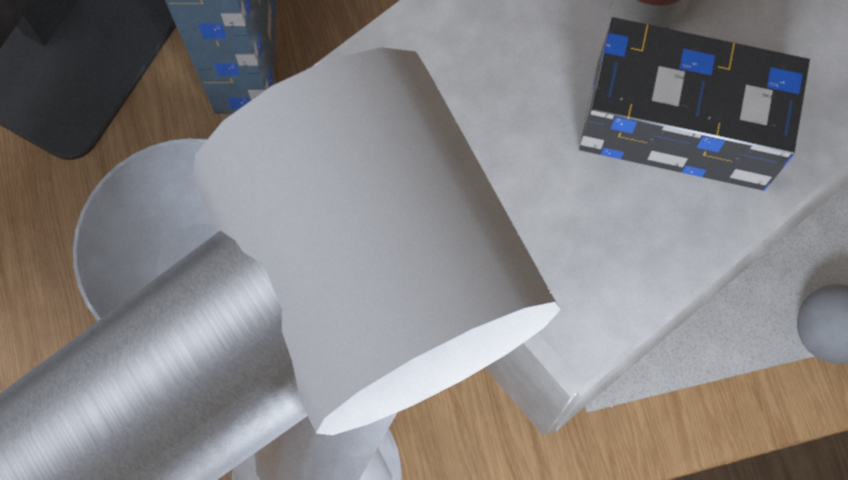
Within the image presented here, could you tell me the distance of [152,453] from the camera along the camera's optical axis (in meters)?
0.480

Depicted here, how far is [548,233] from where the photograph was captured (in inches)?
35.39

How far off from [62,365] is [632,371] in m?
0.677

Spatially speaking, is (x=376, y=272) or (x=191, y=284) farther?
(x=191, y=284)

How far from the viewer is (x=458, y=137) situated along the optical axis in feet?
1.598

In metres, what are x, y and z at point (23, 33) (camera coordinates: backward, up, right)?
(-1.161, 0.189, -0.366)

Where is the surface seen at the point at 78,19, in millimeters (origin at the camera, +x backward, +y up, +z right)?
(-1169, 203, -318)

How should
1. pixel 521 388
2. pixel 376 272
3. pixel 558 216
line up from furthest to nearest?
1. pixel 521 388
2. pixel 558 216
3. pixel 376 272

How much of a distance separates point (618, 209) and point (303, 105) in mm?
478

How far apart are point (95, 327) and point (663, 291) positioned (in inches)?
19.12

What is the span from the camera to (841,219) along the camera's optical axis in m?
1.124

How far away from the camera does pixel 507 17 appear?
945 millimetres

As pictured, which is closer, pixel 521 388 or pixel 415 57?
pixel 415 57

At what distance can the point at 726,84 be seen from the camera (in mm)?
845

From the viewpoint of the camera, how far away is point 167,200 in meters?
1.116

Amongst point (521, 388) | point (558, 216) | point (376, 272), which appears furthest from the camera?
point (521, 388)

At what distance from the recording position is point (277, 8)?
3.880ft

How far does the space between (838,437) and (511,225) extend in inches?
64.84

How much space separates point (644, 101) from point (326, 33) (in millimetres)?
421

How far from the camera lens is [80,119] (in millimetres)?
1142

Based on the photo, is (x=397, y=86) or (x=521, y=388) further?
(x=521, y=388)

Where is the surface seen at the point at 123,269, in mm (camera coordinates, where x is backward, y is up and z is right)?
(-1098, -25, -260)

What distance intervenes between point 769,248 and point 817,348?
102 millimetres
